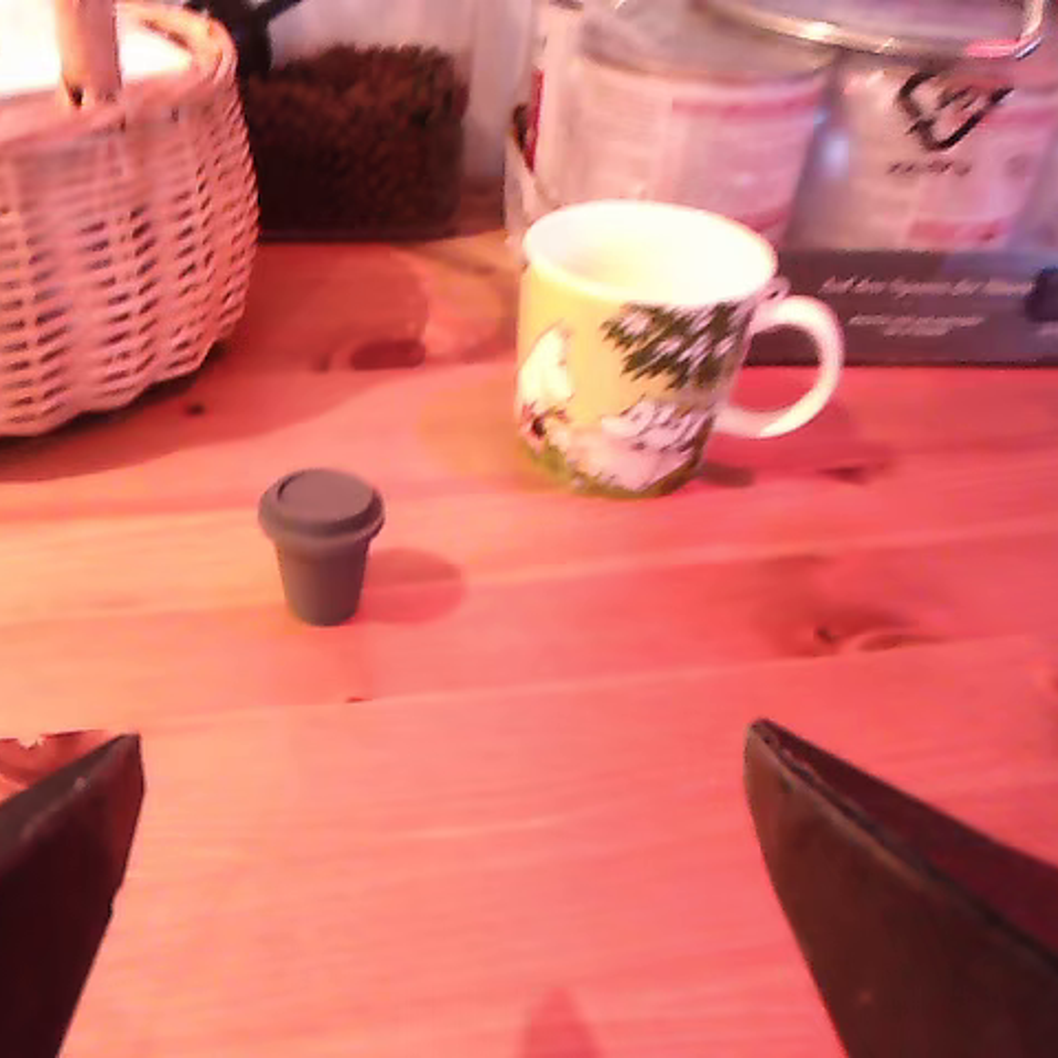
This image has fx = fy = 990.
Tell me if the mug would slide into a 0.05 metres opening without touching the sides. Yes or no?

No

